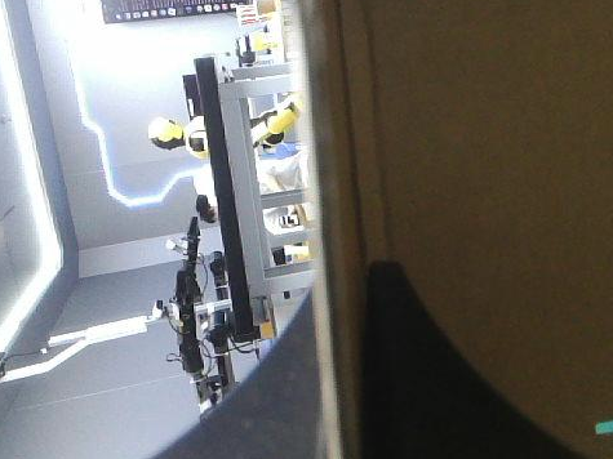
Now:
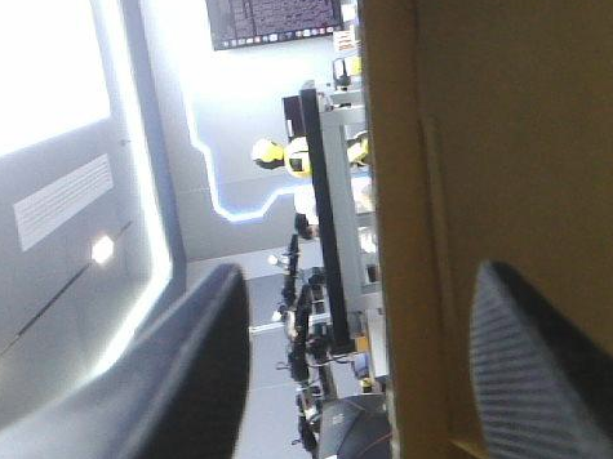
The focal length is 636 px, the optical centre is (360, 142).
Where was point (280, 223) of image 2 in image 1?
[181, 207]
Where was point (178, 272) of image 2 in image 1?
[70, 260]
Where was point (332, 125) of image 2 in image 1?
[232, 98]
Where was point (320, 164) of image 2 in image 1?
[219, 138]
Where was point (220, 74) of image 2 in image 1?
[113, 48]
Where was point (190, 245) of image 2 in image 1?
[82, 232]
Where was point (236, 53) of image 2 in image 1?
[131, 27]
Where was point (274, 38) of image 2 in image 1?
[172, 12]
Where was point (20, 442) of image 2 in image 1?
on the gripper
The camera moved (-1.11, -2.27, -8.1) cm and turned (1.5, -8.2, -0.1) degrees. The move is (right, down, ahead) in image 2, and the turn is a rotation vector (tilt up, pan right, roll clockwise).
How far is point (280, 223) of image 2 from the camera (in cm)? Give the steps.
Same point in image 1: (181, 207)
Lens distortion: small
Corrected for the turn = (181, 207) rotated by (-1.5, 8.2, 0.1) degrees = (276, 222)
Shift in x = 276 - 280 = -4 px, too small to triangulate
Estimated depth ≈ 477.5 cm
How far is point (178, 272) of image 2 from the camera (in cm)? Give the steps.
Same point in image 1: (70, 260)
Lens distortion: small
Corrected for the turn = (70, 260) rotated by (-1.5, 8.2, 0.1) degrees = (173, 270)
Shift in x = 173 - 178 = -5 px, too small to triangulate
Estimated depth ≈ 472.9 cm
